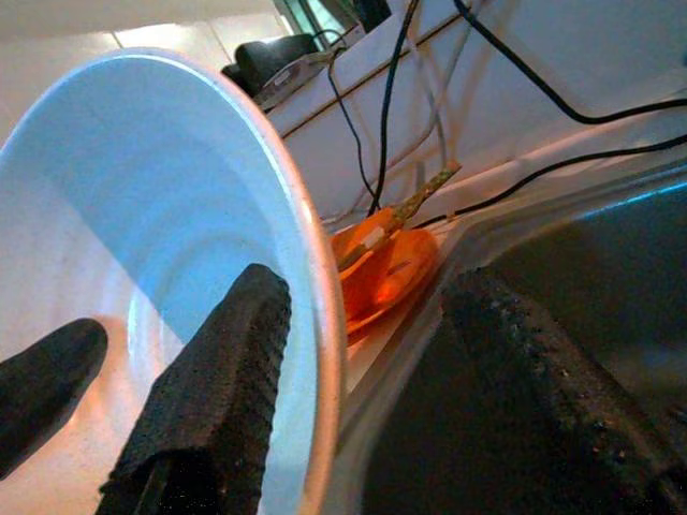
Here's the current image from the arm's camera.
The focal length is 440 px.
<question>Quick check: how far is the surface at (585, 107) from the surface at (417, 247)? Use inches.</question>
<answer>8.0 inches</answer>
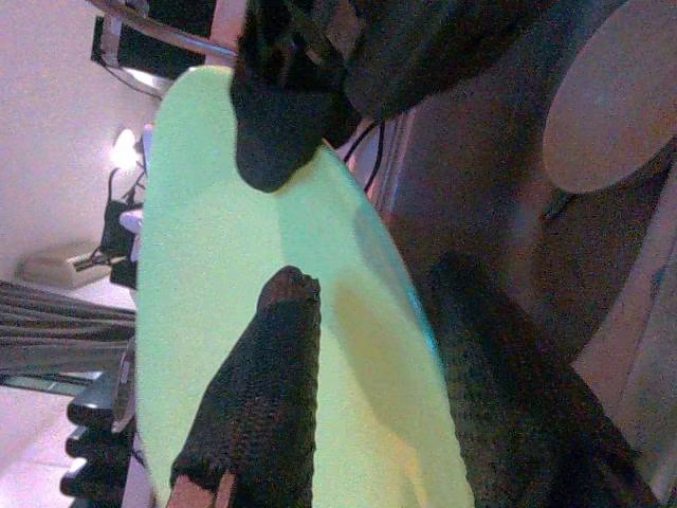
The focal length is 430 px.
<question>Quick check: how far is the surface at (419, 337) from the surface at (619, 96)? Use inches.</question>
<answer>15.1 inches</answer>
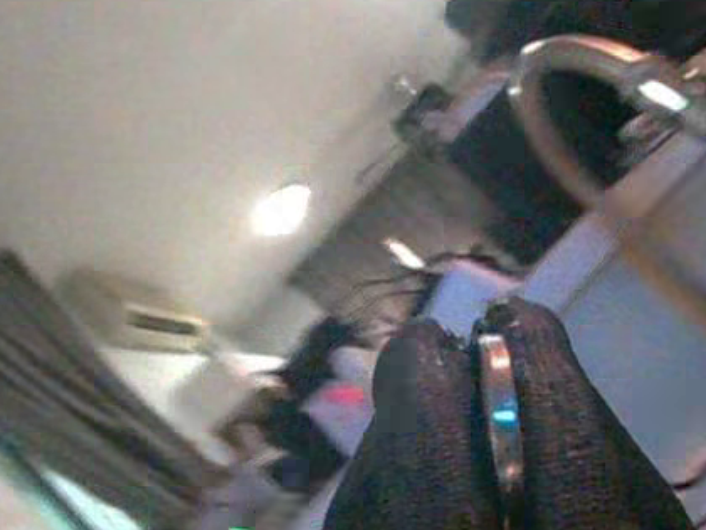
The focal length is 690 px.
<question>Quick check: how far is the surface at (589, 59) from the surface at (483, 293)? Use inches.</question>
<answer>8.5 inches</answer>
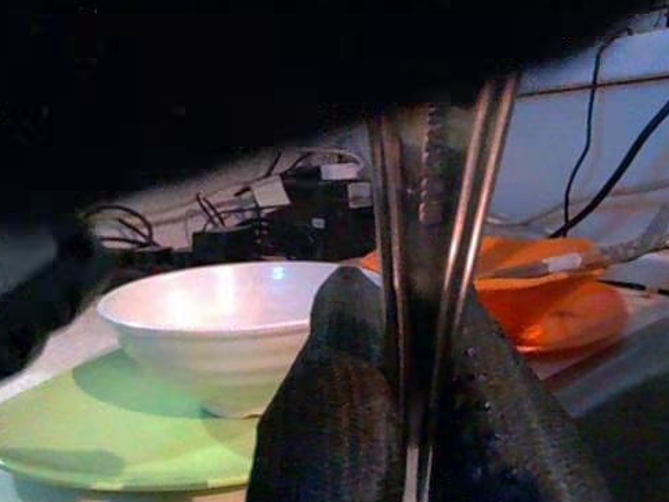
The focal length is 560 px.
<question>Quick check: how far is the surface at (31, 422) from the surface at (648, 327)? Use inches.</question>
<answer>16.5 inches</answer>
